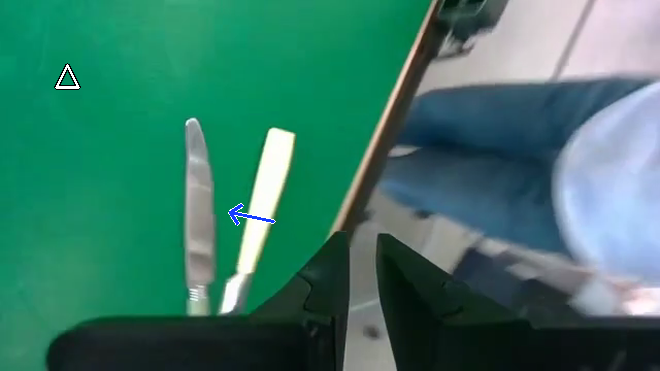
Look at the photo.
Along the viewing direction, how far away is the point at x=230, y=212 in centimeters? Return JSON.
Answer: {"result_cm": 24}
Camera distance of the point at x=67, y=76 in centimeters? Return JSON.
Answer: {"result_cm": 17}
